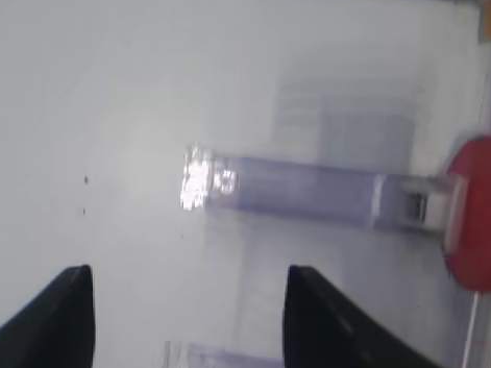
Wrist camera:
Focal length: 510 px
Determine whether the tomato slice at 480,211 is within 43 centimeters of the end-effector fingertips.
yes

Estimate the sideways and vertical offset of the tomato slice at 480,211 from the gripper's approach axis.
right: 14.1 centimeters and down: 3.9 centimeters

